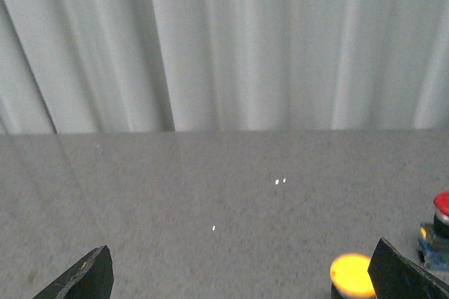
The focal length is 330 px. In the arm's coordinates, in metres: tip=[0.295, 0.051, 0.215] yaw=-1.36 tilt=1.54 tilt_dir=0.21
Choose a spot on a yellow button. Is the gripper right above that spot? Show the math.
Yellow button: at (348, 269)
Spot straight below the gripper: below the picture
Gap right in the picture ≈ 0.086 m
Gap up in the picture ≈ 0.099 m
Picture right, in the arm's axes = (cos(yaw), sin(yaw)) = (cos(-1.36), sin(-1.36)) = (0.209, -0.978)
Picture up, in the arm's axes = (-sin(yaw), cos(yaw)) = (0.978, 0.209)
Move = gap right × picture right + gap up × picture up = 0.086 × (0.209, -0.978) + 0.099 × (0.978, 0.209) = (0.115, -0.063) m
Goal = tip + move = (0.295, 0.051) + (0.115, -0.063) = (0.410, -0.012) m
Distance to move = √(0.115² + (-0.063)²) = 0.131 m
Lined up (within 0.02 m)? 0.131 ≥ 0.02, so no
